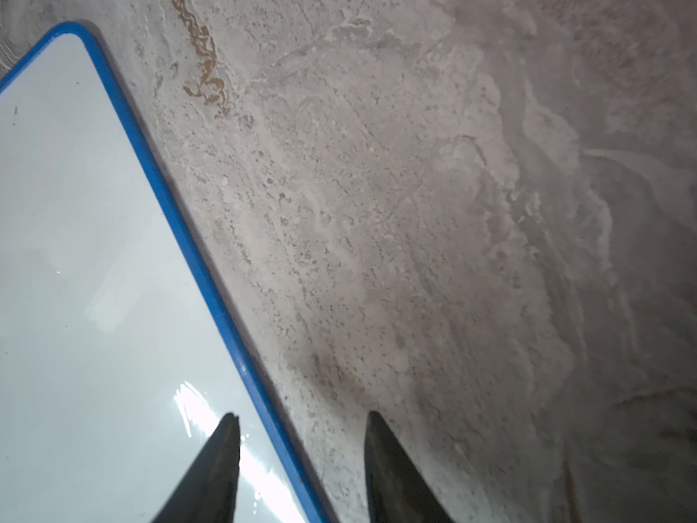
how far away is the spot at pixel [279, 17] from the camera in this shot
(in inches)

~5.1 inches

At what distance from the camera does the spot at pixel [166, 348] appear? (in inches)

~5.0 inches

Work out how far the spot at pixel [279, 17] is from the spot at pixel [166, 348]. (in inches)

~5.7 inches

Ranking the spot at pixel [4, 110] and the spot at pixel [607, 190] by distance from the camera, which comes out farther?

the spot at pixel [4, 110]

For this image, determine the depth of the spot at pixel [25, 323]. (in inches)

~5.4 inches

